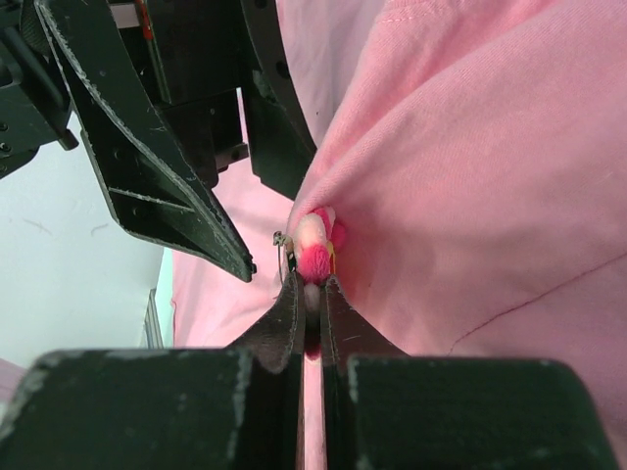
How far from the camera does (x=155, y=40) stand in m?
0.14

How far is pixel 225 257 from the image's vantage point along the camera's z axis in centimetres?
16.0

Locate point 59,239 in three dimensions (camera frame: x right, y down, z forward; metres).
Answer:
(-0.466, 0.003, 0.682)

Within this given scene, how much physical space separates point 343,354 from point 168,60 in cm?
13.5

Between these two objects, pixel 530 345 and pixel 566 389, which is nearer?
pixel 566 389

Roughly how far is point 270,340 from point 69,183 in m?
0.72

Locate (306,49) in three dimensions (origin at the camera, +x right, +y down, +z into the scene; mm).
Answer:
(-9, -149, 303)

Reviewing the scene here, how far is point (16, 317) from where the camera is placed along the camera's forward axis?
0.70 m

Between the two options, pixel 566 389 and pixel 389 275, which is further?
pixel 389 275

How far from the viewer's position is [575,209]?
0.382 feet

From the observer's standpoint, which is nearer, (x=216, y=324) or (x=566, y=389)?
(x=566, y=389)

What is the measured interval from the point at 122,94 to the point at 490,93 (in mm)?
132

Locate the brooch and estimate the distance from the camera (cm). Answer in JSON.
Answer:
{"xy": [315, 250], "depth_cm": 14.2}

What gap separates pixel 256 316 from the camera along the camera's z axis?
0.30 metres

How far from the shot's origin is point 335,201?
0.17 meters

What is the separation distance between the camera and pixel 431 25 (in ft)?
0.49

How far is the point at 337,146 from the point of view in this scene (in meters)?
0.17

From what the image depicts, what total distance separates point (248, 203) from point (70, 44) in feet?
0.78
